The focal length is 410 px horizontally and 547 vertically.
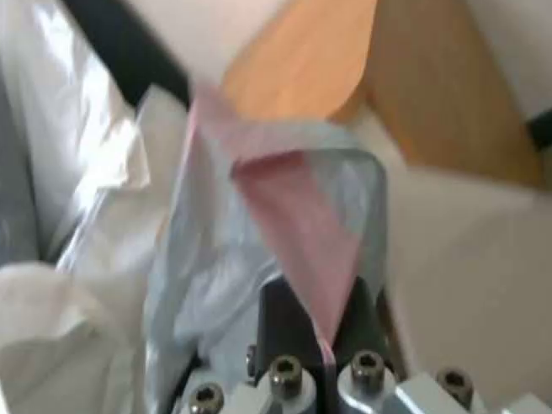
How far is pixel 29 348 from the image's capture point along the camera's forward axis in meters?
0.45

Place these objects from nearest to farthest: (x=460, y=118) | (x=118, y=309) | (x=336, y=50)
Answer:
(x=336, y=50), (x=460, y=118), (x=118, y=309)

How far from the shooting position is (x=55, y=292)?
49.6 centimetres

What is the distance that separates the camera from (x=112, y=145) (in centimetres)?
71.0

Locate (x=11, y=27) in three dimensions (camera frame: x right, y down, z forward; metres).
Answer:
(-0.443, -0.226, 0.690)

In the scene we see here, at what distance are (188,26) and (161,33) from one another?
0.06 meters

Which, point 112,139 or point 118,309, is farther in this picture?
point 112,139

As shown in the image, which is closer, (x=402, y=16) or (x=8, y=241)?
(x=402, y=16)

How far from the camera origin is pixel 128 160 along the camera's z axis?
0.69 metres

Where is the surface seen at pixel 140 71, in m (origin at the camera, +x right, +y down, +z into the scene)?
(-0.266, -0.200, 0.814)

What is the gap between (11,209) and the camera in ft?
2.19

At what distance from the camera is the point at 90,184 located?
0.69 meters

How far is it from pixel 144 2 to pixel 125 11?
1.52 inches

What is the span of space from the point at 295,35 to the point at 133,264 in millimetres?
363

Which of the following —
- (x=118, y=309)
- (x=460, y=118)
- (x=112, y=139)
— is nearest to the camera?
(x=460, y=118)

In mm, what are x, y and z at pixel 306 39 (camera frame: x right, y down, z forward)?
(39, -158, 524)

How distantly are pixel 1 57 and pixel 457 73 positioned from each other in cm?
71.3

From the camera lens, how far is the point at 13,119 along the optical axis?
69.7 centimetres

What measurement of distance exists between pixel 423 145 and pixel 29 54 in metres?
0.66

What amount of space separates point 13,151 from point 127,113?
193mm

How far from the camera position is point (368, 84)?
14.39 inches

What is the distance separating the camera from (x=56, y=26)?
28.01 inches
